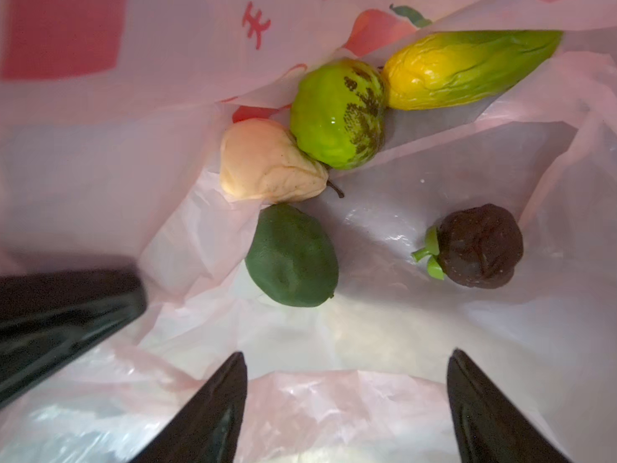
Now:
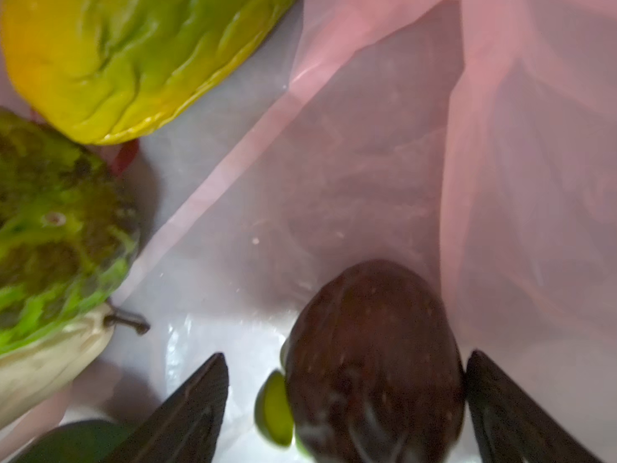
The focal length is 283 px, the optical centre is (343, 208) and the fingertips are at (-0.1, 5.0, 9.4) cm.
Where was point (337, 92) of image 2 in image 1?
[495, 133]
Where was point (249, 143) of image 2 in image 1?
[443, 135]
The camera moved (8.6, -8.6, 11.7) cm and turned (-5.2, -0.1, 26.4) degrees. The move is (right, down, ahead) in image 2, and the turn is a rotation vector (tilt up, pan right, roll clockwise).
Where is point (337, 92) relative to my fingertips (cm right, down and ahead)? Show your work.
Match in image 1: (495, 133)
Lens distortion: small
Corrected for the turn = (495, 133) rotated by (5.2, 0.1, -26.4) degrees = (444, 42)
Shift in x = 444 - 337 = 107 px
Pixels from centre = 444 - 343 = 101 px
Depth = (focal length * move right - pixels from centre * move ahead) / shift = (283 * 8.6 - 101 * 11.7) / 107 = (2433.8 - 1181.7) / 107 = 1252.1 / 107 = 11.7 cm
Right of the camera: about -0.3 cm
Down from the camera: about -4.5 cm
Offset = (right, down, depth) - fingertips = (-0.3, -4.5, 11.7) - (-0.1, 5.0, 9.4) = (-0.2, -9.5, 2.3) cm
Between the fingers? no
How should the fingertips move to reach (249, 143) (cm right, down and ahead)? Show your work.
Match in image 1: (443, 135)
Lens distortion: small
Corrected for the turn = (443, 135) rotated by (5.2, 0.1, -26.4) degrees = (397, 69)
Shift in x = 397 - 249 = 148 px
Pixels from centre = 397 - 343 = 54 px
Depth = (focal length * move right - pixels from centre * move ahead) / shift = (283 * 8.6 - 54 * 11.7) / 148 = (2433.8 - 631.8) / 148 = 1802 / 148 = 12.2 cm
Right of the camera: about -4.1 cm
Down from the camera: about -2.6 cm
Offset = (right, down, depth) - fingertips = (-4.1, -2.6, 12.2) - (-0.1, 5.0, 9.4) = (-4.0, -7.6, 2.8) cm
Between the fingers? no
